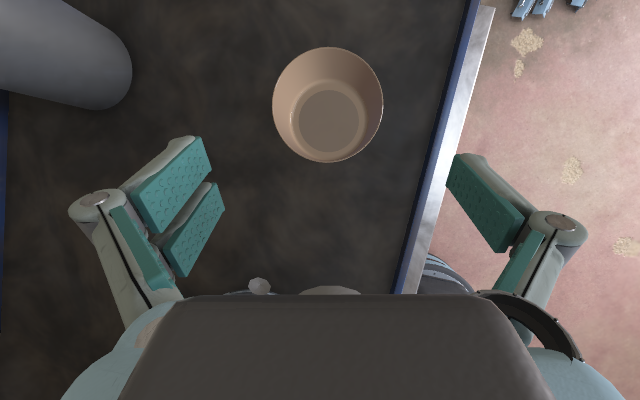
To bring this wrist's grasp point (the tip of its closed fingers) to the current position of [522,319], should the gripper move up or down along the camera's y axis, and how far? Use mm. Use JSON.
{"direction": "down", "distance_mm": 35}

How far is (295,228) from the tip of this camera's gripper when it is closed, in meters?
0.15

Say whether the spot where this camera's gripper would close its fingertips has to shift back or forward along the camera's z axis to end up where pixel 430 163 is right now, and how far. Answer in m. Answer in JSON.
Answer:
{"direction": "forward", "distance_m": 0.117}

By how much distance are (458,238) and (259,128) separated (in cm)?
123.6

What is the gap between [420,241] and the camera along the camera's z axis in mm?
301

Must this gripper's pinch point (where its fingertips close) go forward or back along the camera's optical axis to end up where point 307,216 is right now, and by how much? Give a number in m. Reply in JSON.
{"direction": "forward", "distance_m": 0.140}

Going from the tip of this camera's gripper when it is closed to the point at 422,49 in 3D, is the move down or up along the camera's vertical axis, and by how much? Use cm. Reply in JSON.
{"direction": "up", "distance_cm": 13.0}

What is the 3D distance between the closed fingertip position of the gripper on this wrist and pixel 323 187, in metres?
0.14

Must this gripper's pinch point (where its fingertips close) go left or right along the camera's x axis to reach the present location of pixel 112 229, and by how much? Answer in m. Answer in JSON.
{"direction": "left", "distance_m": 0.061}

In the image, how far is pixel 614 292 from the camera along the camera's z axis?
1223mm

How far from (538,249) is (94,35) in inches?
13.21

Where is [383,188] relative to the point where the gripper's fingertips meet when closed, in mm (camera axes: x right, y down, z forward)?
(61, 2, 132)

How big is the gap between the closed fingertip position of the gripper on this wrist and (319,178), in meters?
0.13

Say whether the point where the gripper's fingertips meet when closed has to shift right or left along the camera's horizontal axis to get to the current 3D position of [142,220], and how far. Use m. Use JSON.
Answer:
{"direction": "left", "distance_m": 0.070}

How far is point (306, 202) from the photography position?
27.0 cm

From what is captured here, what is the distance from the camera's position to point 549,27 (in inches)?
42.98

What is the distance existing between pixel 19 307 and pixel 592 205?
1.83 metres

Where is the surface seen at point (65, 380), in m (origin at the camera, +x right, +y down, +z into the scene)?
(-0.312, 0.222, 0.314)

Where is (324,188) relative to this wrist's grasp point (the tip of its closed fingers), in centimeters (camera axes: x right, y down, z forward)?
(0.0, 0.2, 13.5)

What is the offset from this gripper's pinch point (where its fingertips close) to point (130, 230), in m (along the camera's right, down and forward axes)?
(-0.056, 0.022, -0.063)
